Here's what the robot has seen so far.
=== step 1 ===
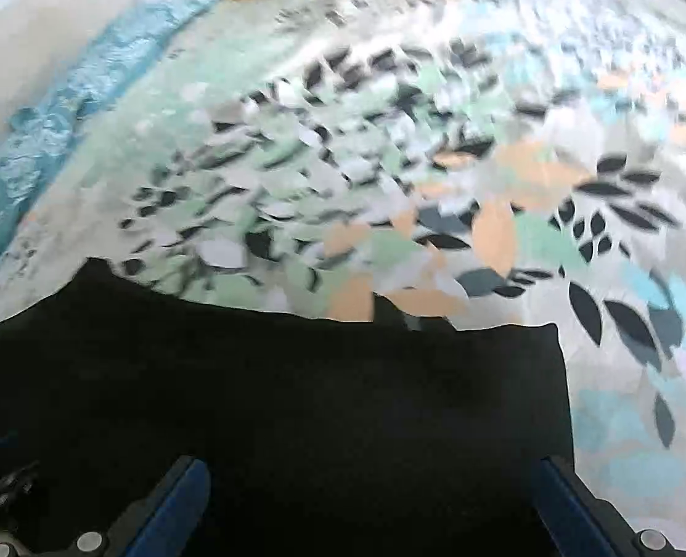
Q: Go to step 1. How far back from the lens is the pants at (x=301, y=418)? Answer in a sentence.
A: The camera sees the pants at (x=301, y=418) at a depth of 14.9cm.
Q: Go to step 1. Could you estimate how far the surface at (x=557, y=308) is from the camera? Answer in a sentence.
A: The distance from the camera to the surface at (x=557, y=308) comes out to 16.7cm.
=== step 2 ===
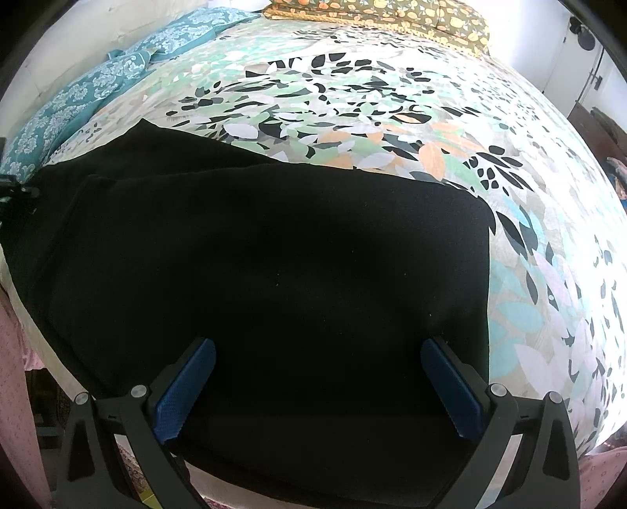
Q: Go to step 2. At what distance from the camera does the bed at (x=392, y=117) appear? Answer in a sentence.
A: The scene depth at the bed at (x=392, y=117) is 21.7cm.
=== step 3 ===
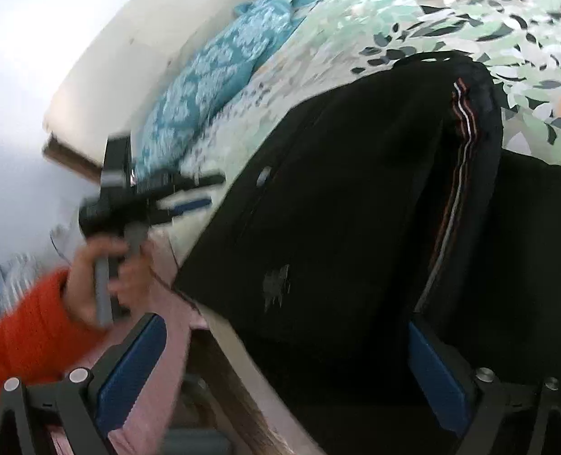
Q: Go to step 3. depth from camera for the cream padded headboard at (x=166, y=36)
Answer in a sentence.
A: The z-distance from the camera to the cream padded headboard at (x=166, y=36) is 75.6cm.
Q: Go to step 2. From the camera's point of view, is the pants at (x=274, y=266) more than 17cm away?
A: no
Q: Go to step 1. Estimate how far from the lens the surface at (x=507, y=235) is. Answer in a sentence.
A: Looking through the camera, the surface at (x=507, y=235) is about 20.3cm away.
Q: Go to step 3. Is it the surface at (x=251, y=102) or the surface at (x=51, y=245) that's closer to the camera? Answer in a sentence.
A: Out of the surface at (x=251, y=102) and the surface at (x=51, y=245), closest to the camera is the surface at (x=251, y=102).
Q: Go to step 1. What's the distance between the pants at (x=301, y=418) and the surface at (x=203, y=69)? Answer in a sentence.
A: The direct distance between the pants at (x=301, y=418) and the surface at (x=203, y=69) works out to 64.1cm.
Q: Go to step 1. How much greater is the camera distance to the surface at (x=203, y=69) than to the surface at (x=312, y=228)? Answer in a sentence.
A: The surface at (x=203, y=69) is farther from the camera than the surface at (x=312, y=228) by 31.0cm.
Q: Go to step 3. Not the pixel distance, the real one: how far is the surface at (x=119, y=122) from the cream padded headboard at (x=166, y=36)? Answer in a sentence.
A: The estimated distance from the cream padded headboard at (x=166, y=36) to the surface at (x=119, y=122) is 35.0cm.
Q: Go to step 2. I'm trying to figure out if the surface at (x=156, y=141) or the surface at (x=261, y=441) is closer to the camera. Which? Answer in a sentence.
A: Of the surface at (x=156, y=141) and the surface at (x=261, y=441), the shallower in depth is the surface at (x=261, y=441).
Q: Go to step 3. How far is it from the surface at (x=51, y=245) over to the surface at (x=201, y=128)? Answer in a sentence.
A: The Euclidean distance from the surface at (x=51, y=245) to the surface at (x=201, y=128) measures 87.0cm.
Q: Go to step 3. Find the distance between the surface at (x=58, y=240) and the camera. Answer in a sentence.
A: Along the camera's viewing axis, the surface at (x=58, y=240) is 91.5cm out.
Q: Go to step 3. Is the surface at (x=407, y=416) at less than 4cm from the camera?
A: no
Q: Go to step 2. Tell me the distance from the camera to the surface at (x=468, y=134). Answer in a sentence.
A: Measured from the camera, the surface at (x=468, y=134) is 21.1cm away.
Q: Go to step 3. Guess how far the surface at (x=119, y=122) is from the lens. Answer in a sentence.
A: The distance between the lens and the surface at (x=119, y=122) is 79.7cm.
